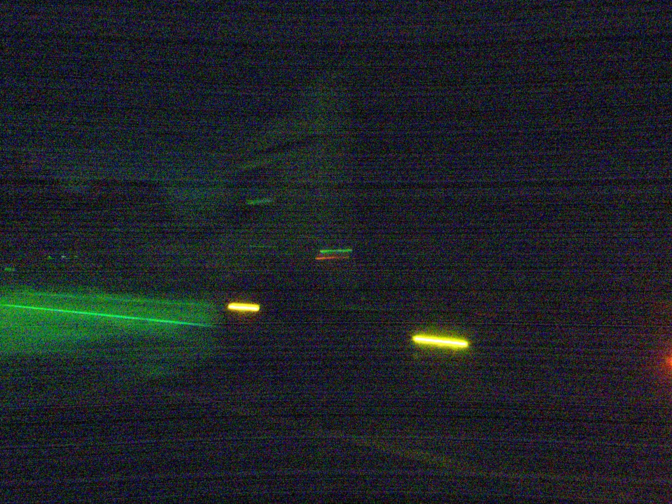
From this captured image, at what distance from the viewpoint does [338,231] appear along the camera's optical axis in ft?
16.2

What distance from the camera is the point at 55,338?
26.8ft

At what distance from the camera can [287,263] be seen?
5.43 metres

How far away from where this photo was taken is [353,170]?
4852 millimetres

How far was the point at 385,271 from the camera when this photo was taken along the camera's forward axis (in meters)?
4.56

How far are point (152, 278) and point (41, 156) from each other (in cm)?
2808

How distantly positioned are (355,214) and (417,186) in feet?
3.74

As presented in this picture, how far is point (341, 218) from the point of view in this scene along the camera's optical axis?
492 cm

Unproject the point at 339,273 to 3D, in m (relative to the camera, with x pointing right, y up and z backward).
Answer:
(0.04, -0.25, -4.90)

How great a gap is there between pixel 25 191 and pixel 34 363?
34509mm

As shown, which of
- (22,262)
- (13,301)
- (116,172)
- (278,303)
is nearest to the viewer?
(278,303)

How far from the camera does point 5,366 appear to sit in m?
5.98

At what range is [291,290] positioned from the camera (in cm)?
527

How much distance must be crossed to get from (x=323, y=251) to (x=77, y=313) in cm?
1053

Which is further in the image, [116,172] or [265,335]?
[116,172]

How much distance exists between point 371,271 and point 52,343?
6.43 metres

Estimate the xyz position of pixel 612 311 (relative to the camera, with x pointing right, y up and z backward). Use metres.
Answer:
(2.57, -0.53, -3.73)

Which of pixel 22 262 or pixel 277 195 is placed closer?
pixel 277 195

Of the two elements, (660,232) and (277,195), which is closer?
(660,232)

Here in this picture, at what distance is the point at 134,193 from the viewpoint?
3092 centimetres

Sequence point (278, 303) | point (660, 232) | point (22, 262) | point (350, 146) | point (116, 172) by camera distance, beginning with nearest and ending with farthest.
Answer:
point (660, 232) → point (350, 146) → point (278, 303) → point (22, 262) → point (116, 172)

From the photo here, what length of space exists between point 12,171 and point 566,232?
45.3 m

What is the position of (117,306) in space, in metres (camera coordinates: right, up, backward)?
(-7.40, -1.79, -14.24)
